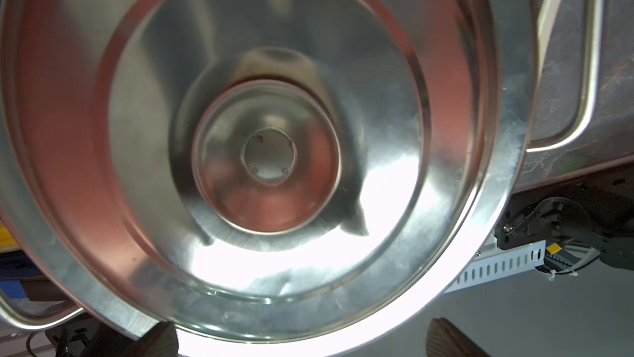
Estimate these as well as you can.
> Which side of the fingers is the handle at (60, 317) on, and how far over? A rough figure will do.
Left by 13 cm.
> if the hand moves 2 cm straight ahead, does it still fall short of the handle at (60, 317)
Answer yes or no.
Yes.
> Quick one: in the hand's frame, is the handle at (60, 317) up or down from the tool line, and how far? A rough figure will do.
Down by 4 cm.
